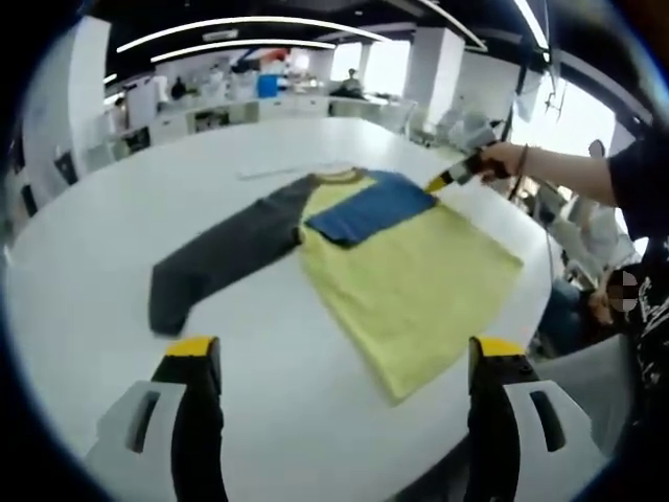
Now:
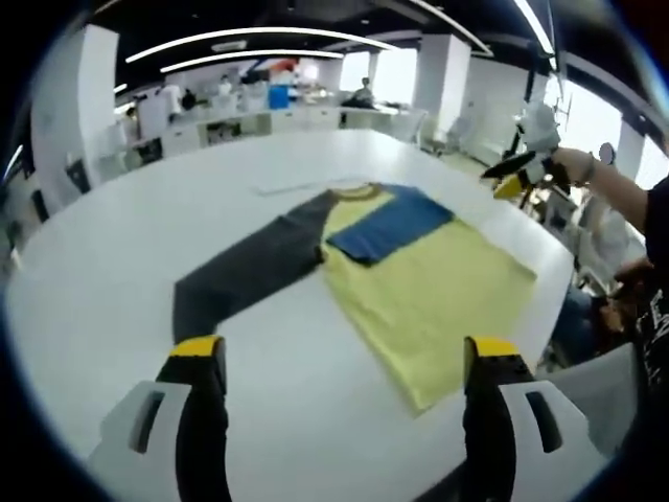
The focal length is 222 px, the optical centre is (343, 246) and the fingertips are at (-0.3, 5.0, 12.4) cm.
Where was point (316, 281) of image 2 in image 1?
[292, 263]
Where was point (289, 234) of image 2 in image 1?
[267, 217]
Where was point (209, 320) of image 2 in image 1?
[184, 303]
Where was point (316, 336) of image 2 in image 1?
[290, 318]
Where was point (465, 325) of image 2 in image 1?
[449, 312]
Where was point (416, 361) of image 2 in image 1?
[394, 346]
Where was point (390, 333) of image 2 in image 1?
[367, 317]
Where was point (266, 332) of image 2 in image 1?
[239, 314]
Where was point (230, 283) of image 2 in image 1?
[207, 266]
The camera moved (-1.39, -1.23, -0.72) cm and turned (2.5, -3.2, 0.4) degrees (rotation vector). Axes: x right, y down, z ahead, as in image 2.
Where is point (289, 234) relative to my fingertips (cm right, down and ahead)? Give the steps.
Same point in image 1: (267, 217)
Lens distortion: small
Without the rotation = (267, 217) rotated by (-2.5, 3.2, -0.4) degrees = (281, 228)
Disparity in x = 281 − 289 = -8 px, too small to triangulate
Estimated depth ≈ 36.0 cm
Right of the camera ≈ -8.9 cm
Down from the camera ≈ -1.9 cm
Offset = (right, down, depth) − fingertips = (-8.9, -1.9, 36.0) − (-0.3, 5.0, 12.4) = (-8.6, -6.9, 23.6) cm
Would the fingertips close on that exact spot? no
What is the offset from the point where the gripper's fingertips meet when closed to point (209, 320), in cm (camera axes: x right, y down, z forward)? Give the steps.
Same point in image 1: (184, 303)
Lens distortion: too large to triangulate
Estimated depth ≈ 22.3 cm
Right of the camera ≈ -16.2 cm
Down from the camera ≈ 9.0 cm
Offset = (right, down, depth) − fingertips = (-16.2, 9.0, 22.3) − (-0.3, 5.0, 12.4) = (-15.9, 4.0, 9.9) cm
Would the fingertips close on that exact spot? no
